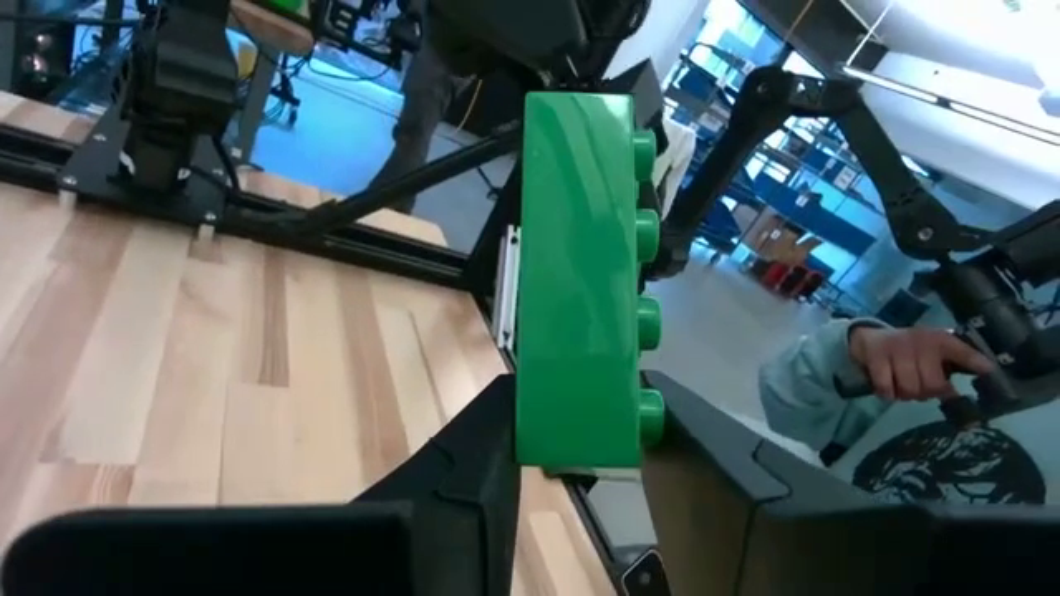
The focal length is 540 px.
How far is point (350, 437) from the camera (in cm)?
40.9
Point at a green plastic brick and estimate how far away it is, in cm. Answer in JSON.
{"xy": [587, 414], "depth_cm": 8.6}
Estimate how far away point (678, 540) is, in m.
0.079
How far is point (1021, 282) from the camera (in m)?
0.497
